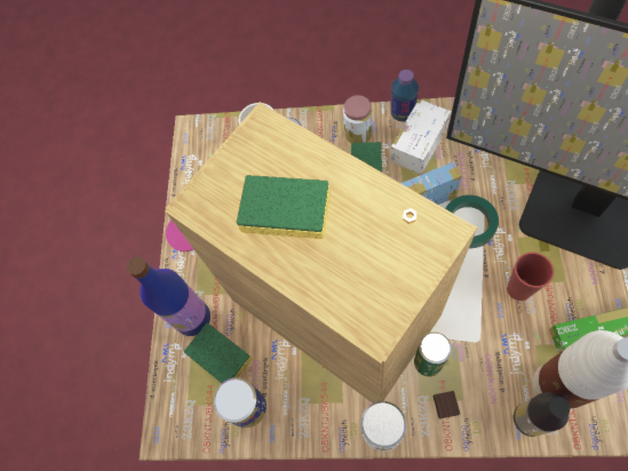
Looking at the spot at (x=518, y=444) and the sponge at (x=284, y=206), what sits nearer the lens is the sponge at (x=284, y=206).
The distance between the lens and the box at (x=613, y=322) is 102.9 centimetres.
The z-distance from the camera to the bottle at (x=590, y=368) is 79.7 centimetres.
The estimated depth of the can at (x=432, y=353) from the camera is 94.1 centimetres.
